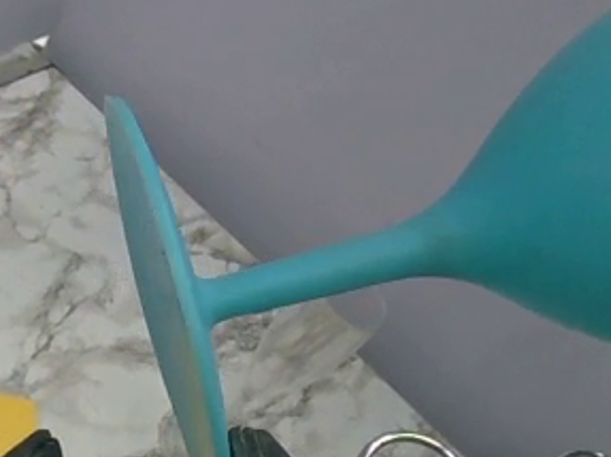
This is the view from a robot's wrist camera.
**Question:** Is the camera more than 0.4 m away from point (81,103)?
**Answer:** Yes

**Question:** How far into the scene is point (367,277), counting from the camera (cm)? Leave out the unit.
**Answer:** 15.6

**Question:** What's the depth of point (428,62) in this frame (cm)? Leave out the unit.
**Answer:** 76.9

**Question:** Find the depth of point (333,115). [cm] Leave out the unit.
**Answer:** 82.4

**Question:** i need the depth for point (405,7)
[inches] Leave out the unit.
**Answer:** 29.9

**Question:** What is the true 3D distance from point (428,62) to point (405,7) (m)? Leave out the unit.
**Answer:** 0.051

